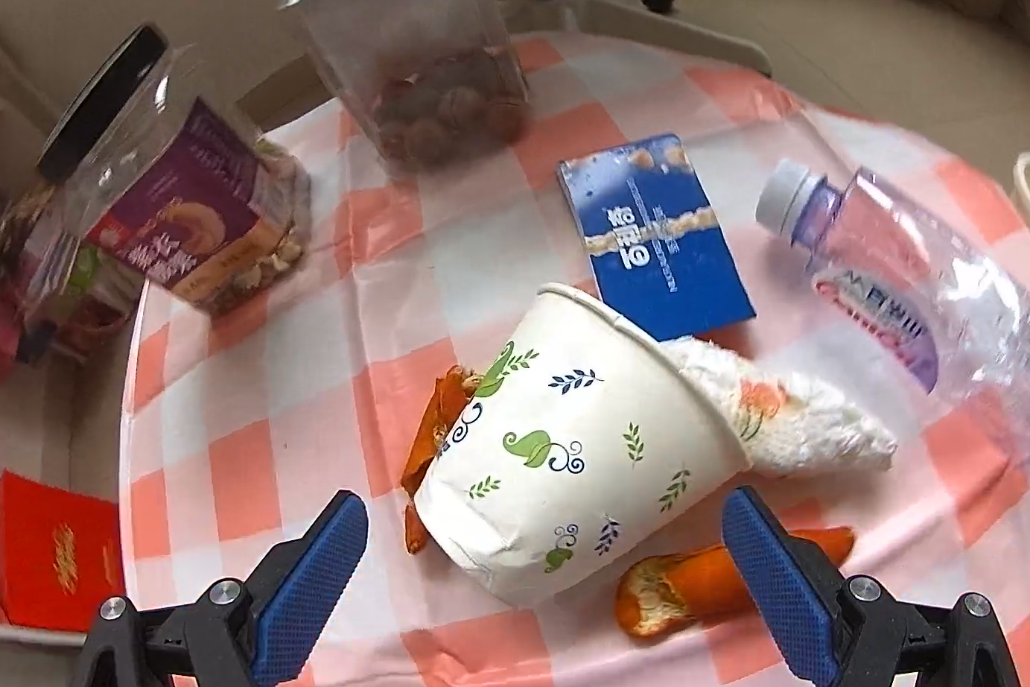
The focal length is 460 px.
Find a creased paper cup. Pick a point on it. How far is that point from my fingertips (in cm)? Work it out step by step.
Where the fingertips would meet: at (544, 489), depth ≈ 13.1 cm
Creased paper cup: at (581, 442), depth ≈ 11.3 cm
Ahead = object depth − fingertip depth = 11.3 − 13.1 = -1.8 cm
Right of the fingertips ≈ 0.9 cm
Down from the fingertips ≈ -1.7 cm
Distance = √(ahead² + right² + down²) = √((-1.8)² + 0.9² + (-1.7)²) = 2.6 cm
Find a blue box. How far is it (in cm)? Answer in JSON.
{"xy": [663, 267], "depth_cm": 16.0}
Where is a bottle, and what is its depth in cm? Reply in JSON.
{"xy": [936, 328], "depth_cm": 10.7}
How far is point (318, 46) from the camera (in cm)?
14.5
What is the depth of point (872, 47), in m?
0.543
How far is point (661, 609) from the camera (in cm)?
13.1
